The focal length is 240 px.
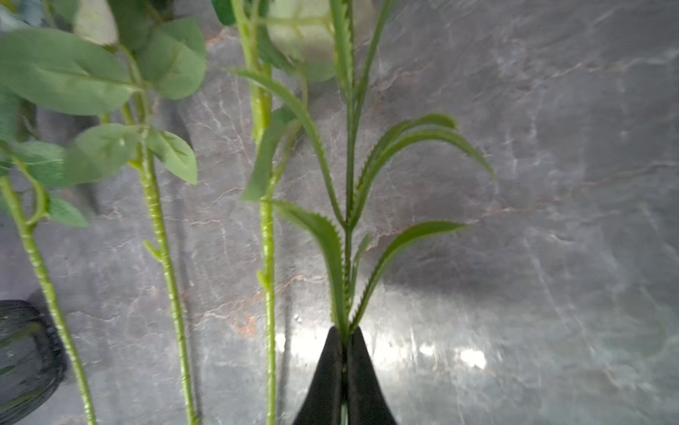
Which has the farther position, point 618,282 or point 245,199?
point 245,199

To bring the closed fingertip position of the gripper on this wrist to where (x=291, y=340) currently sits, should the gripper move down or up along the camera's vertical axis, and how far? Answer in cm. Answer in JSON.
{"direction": "down", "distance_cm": 1.9}

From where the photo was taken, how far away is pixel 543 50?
0.080 m

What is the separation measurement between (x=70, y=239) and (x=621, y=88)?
334mm

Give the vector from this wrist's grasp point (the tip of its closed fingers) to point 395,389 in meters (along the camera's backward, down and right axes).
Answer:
(-0.022, 0.033, 0.027)

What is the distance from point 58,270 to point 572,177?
13.85 inches

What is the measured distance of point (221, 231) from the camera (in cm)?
13.8

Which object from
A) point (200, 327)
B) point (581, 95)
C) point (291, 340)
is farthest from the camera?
point (200, 327)

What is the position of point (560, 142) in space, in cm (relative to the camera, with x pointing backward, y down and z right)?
(-8.2, -2.1, 7.6)

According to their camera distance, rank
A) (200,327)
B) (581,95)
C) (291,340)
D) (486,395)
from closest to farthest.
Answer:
(581,95), (486,395), (291,340), (200,327)

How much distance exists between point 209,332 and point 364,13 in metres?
0.186

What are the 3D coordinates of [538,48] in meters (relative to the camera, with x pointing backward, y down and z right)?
(-0.080, -0.050, 0.067)

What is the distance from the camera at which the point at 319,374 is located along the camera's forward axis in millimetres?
69

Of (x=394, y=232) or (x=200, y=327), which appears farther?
(x=200, y=327)

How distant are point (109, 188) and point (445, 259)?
0.717 ft

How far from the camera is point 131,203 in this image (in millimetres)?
160

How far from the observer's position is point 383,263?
107 mm

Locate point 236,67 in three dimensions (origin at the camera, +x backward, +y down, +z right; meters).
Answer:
(-0.119, -0.065, -0.052)

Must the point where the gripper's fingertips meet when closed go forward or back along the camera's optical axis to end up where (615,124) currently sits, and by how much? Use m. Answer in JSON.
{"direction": "back", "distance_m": 0.018}

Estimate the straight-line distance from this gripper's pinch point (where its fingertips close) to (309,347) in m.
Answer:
0.045

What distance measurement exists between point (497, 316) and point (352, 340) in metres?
0.062

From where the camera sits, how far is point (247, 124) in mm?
122

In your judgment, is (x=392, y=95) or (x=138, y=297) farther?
(x=138, y=297)

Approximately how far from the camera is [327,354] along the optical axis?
0.077 m

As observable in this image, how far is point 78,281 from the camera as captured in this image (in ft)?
0.648

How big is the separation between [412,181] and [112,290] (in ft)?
0.767

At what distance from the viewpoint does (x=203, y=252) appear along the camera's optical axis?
0.146 metres
